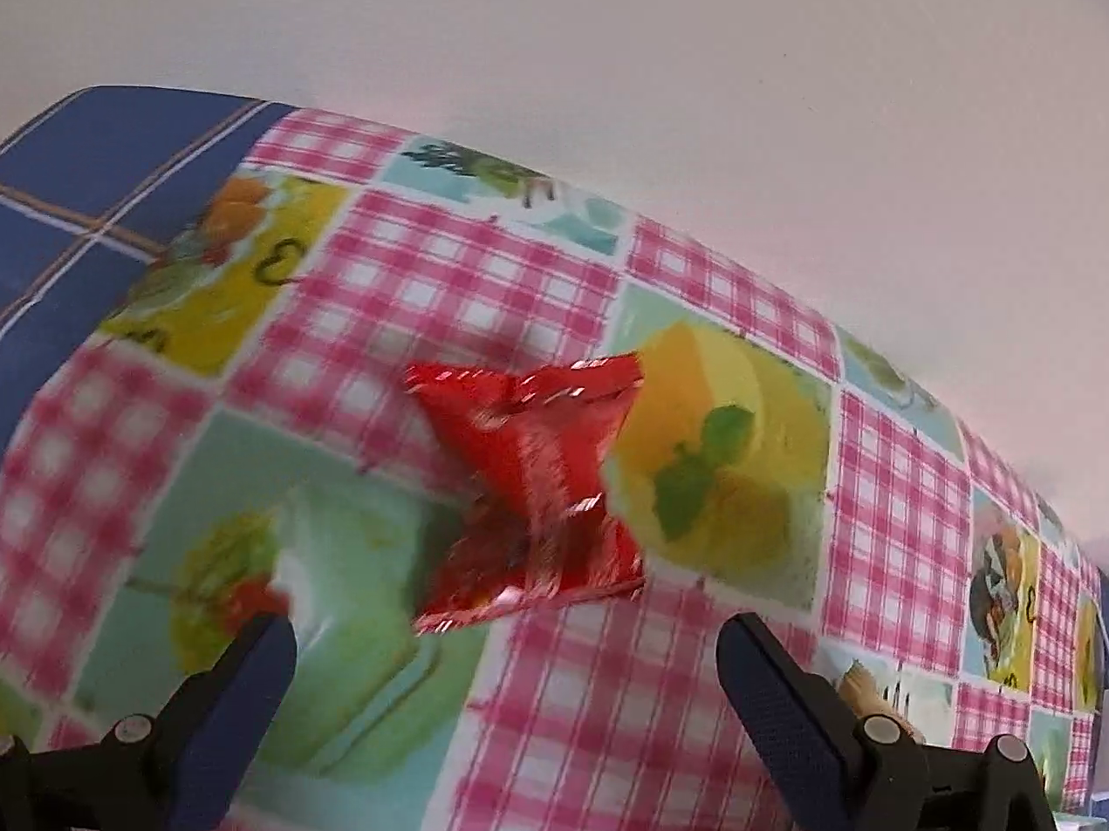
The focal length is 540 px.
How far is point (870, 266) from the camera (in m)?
0.218
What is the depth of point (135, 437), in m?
0.158
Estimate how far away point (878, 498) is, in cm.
21.6
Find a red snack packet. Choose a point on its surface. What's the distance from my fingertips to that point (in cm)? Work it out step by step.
Where the fingertips would meet: pixel (501, 607), depth ≈ 13.1 cm
Red snack packet: pixel (536, 433), depth ≈ 13.5 cm
Forward = object depth - fingertip depth = 13.5 - 13.1 = 0.4 cm
Right of the fingertips ≈ 0.9 cm
Down from the fingertips ≈ -4.3 cm
Distance = √(forward² + right² + down²) = √(0.4² + 0.9² + (-4.3)²) = 4.4 cm
